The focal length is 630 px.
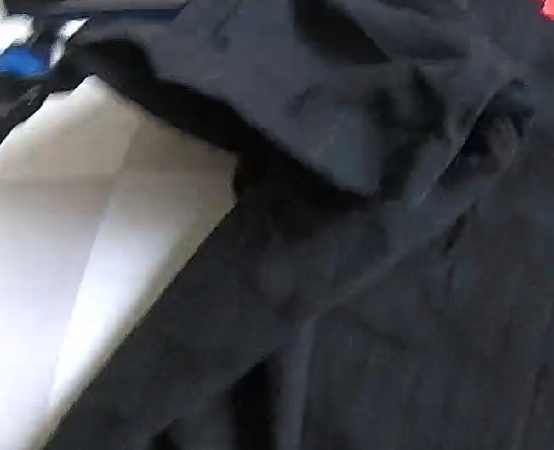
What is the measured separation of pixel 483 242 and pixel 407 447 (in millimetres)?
60

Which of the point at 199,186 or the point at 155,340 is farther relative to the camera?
the point at 199,186

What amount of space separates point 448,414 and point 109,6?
0.473 ft

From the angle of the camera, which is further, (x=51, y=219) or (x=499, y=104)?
(x=51, y=219)

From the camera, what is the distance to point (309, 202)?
0.593 ft

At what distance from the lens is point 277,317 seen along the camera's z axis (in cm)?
17.0

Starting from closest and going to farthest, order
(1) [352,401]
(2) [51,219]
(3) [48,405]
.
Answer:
(1) [352,401]
(3) [48,405]
(2) [51,219]

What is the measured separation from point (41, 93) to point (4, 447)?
122 mm

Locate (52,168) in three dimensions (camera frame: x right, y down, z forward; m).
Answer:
(-0.097, -0.027, 0.261)

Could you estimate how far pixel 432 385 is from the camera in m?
0.151

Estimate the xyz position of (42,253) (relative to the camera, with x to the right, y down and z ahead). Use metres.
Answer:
(-0.094, 0.008, 0.239)

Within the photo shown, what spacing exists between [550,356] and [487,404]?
2.0 cm

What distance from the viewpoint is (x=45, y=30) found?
165 millimetres

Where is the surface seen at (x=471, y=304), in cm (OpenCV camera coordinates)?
(5.0, 2.0, 15.7)

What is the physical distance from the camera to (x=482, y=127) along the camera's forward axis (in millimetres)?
174

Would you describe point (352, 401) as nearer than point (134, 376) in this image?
Yes

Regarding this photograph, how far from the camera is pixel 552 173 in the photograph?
16.8cm

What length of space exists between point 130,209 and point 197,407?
0.293 ft

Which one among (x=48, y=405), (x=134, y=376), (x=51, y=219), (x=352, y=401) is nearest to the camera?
(x=352, y=401)

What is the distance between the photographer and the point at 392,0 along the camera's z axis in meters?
0.202

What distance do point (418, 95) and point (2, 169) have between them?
0.195 m

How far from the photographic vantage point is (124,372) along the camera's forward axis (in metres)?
0.180

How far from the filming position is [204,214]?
0.709 feet
